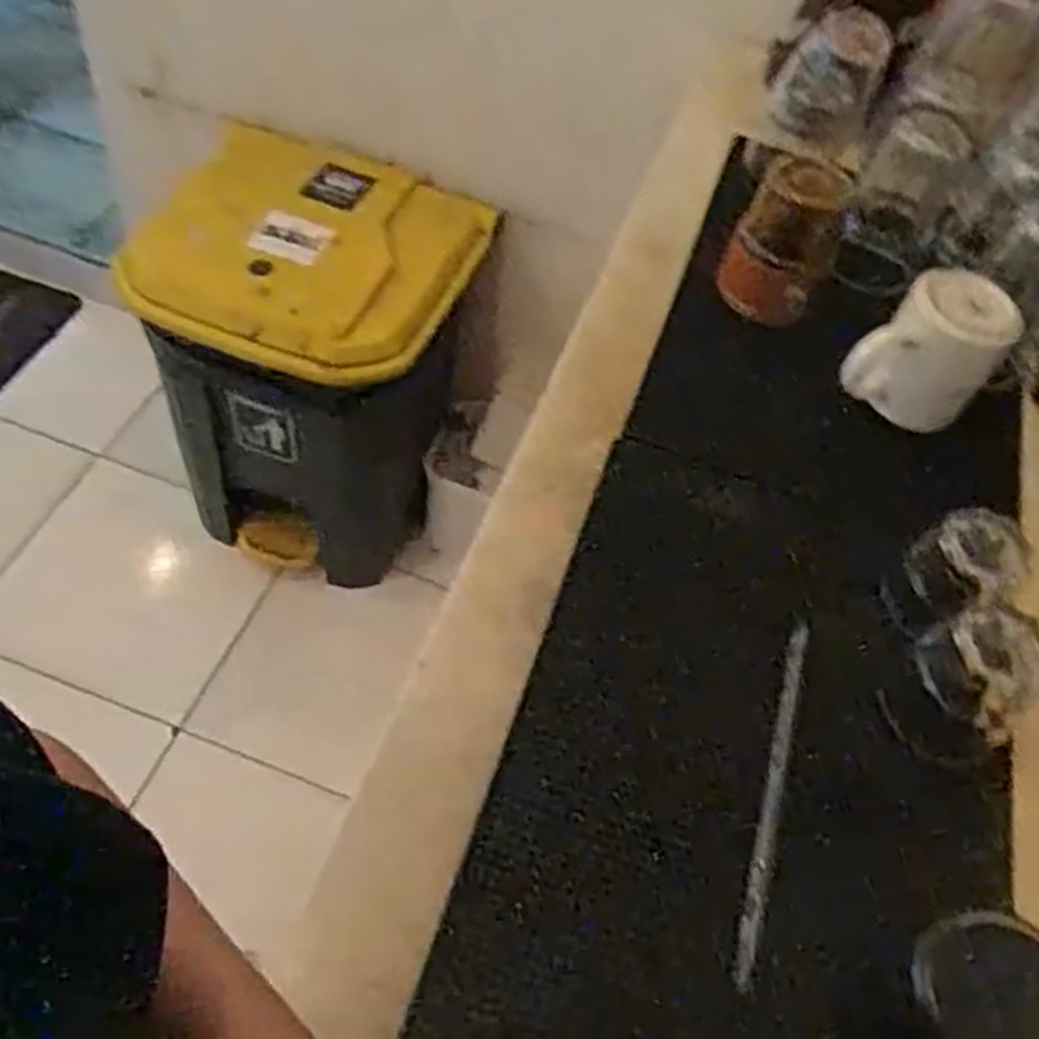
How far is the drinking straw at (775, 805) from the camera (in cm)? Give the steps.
Edges: (805, 621), (740, 991)
Physical size ≈ 21.1 cm
Size in the image = √((805 − 740)² + (991 − 621)²) = 376 px
Focal length ≈ 980 px
Distance from the camera = focal length × physical size ÷ size in the image = 980 × 21.1 ÷ 376 = 55.0 cm
